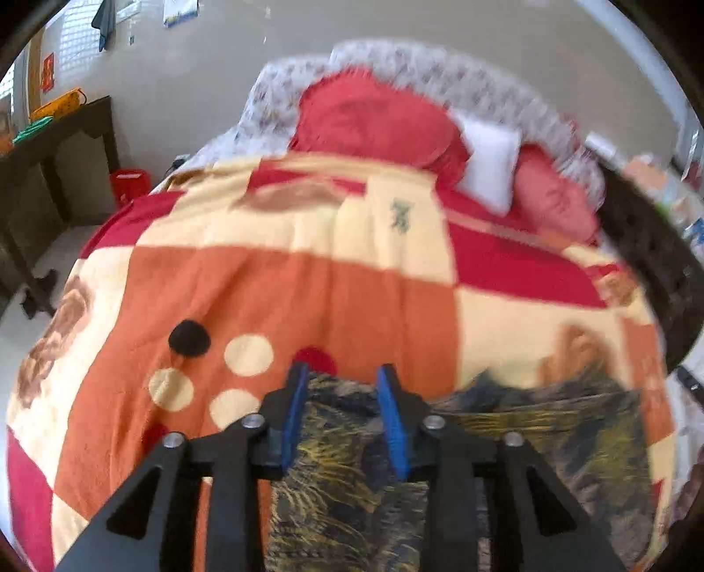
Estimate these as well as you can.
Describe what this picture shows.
A black gripper with blue-tipped fingers reaches over a bed with a colourful orange, cream and red blanket, dark patterned cloth on top and red and white pillows at the far end.
how far away is the red bin at (130,185) from the camera in this shot
Roughly 38.0 inches from the viewpoint.
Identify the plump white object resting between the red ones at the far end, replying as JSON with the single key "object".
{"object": "pillow"}
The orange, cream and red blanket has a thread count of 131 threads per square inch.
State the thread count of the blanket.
The blanket has a thread count of 131 threads per square inch.
Range to the spot at pixel (364,459)?
5.9 inches from the camera.
At what distance from the camera does the white pillow at (489,163) appear?
It's roughly 21.9 inches from the lens.
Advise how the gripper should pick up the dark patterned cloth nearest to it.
Pinch a loose fold of the cloth gently and lift it slowly so that the bedding underneath isn't caught too.
